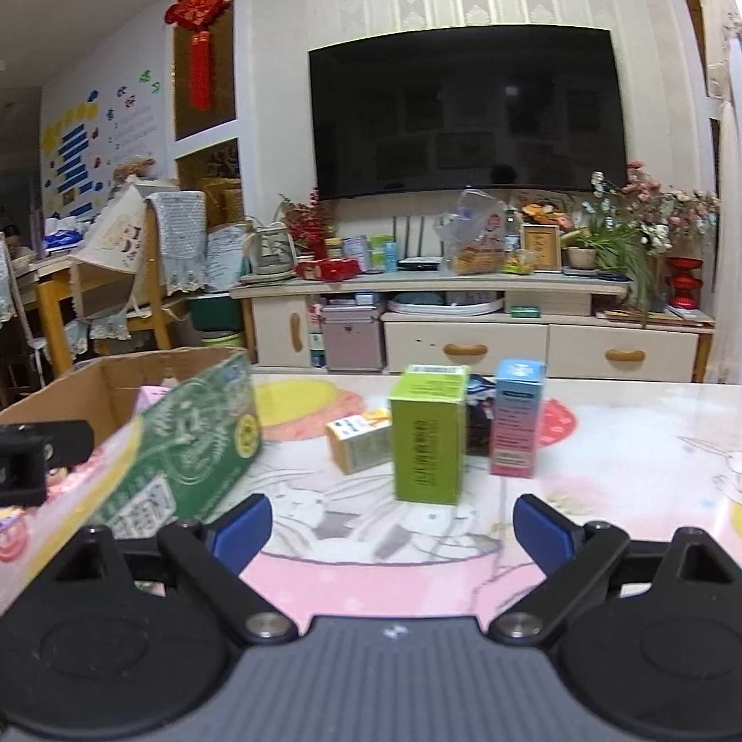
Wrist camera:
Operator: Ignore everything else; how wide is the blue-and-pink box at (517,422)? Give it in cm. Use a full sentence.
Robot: The true width of the blue-and-pink box at (517,422) is 3.5 cm.
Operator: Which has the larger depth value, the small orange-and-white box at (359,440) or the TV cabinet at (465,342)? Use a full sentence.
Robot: Comparing the TV cabinet at (465,342) and the small orange-and-white box at (359,440), the more distant object is the TV cabinet.
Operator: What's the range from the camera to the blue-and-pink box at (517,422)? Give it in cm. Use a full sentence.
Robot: The blue-and-pink box at (517,422) is at a depth of 30.3 cm.
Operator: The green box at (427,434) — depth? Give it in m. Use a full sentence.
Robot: Along the camera's viewing axis, the green box at (427,434) is 0.281 m out.
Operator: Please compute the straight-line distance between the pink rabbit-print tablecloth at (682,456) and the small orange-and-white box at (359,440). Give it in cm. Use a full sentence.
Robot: Taking depth into account, the pink rabbit-print tablecloth at (682,456) and the small orange-and-white box at (359,440) are 28.5 cm apart.
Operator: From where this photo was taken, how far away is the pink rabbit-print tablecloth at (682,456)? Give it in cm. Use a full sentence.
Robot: Measured from the camera, the pink rabbit-print tablecloth at (682,456) is 31.4 cm away.
